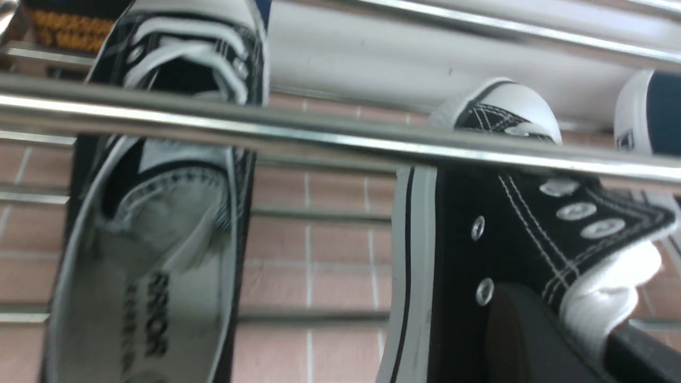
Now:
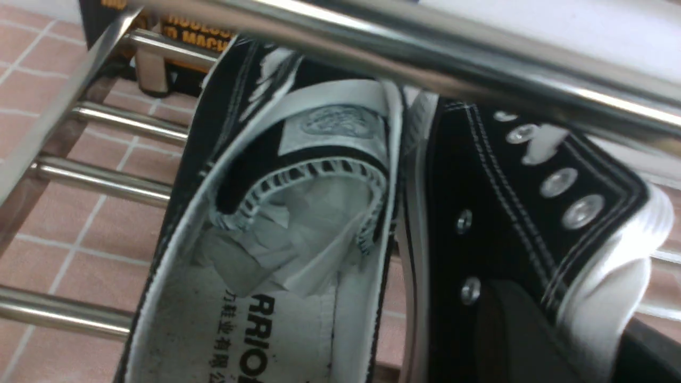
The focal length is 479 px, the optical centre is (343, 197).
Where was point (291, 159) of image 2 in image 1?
[148, 176]
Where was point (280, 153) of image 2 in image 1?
[140, 170]
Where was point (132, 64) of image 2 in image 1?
[12, 69]
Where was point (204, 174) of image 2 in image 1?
[84, 195]
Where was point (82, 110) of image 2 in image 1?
out of view
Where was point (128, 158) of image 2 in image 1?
[25, 167]
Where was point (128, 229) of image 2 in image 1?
[38, 228]
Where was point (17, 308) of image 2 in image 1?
out of view
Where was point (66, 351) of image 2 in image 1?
[3, 343]
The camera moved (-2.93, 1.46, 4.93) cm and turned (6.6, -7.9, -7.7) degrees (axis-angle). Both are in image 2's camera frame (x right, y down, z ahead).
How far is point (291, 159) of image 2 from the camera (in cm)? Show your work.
In image 1: (148, 176)
Lens distortion: small
Without the rotation = (148, 176) rotated by (-6.6, 7.9, 7.7) degrees = (222, 210)
Disparity in x = 222 - 291 = -69 px
Pixels from centre = 222 - 343 = -121 px
Depth = (focal length · move right - pixels from centre · move ahead) / disparity = (479 · (-2.93) - (-121) · 4.93) / (-69) = (-1403.47 - (-596.53)) / (-69) = -806.94 / (-69) = 11.7 cm
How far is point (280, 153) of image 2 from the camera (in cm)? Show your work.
In image 1: (140, 170)
Lens distortion: small
Without the rotation = (140, 170) rotated by (-6.6, 7.9, 7.7) degrees = (216, 204)
Disparity in x = 216 - 280 = -64 px
Pixels from centre = 216 - 343 = -127 px
Depth = (focal length · move right - pixels from centre · move ahead) / disparity = (479 · (-2.93) - (-127) · 4.93) / (-64) = (-1403.47 - (-626.11)) / (-64) = -777.36 / (-64) = 12.1 cm
